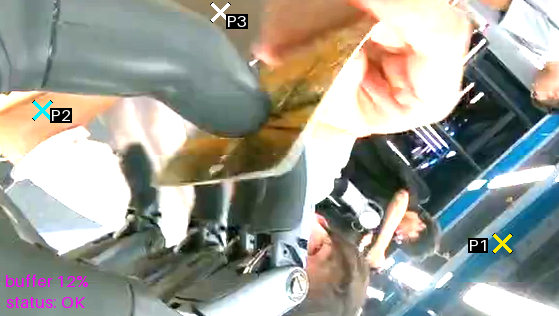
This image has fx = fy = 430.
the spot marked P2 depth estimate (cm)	57.2
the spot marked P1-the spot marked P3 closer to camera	spot marked P3
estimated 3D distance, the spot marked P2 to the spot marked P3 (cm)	31.4
